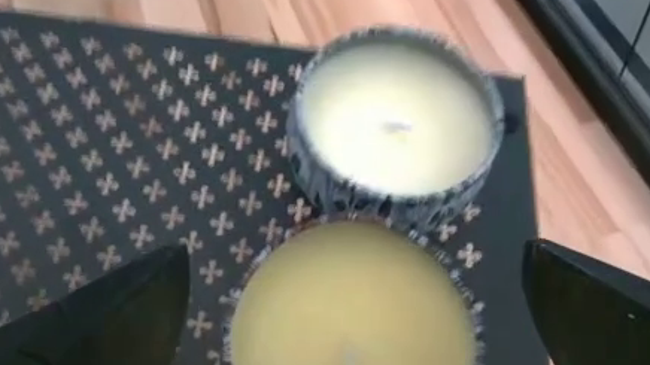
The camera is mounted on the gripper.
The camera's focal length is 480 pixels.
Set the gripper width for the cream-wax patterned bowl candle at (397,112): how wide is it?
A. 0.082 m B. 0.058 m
B.
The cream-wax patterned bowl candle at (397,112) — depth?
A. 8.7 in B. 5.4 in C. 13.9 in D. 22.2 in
B.
